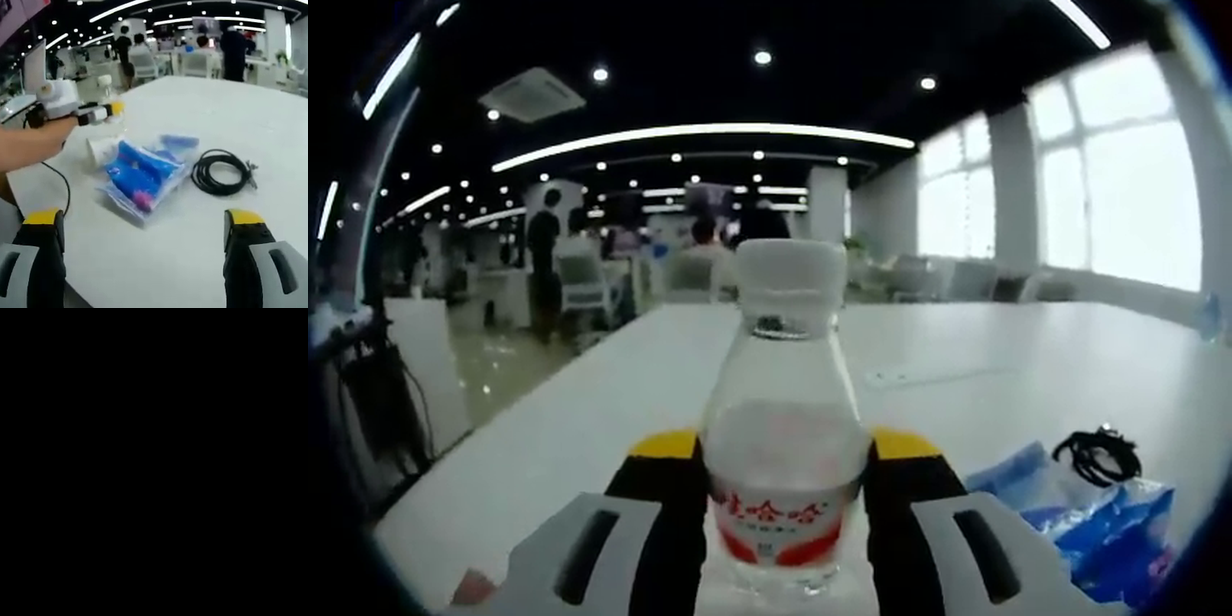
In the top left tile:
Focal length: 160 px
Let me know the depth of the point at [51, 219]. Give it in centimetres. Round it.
approximately 8 centimetres
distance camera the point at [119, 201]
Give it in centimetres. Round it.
approximately 24 centimetres
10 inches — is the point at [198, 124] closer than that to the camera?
no
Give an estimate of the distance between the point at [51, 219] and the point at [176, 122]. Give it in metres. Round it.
approximately 0.45 metres
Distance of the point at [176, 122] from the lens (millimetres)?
approximately 487 millimetres
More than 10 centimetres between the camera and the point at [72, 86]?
yes
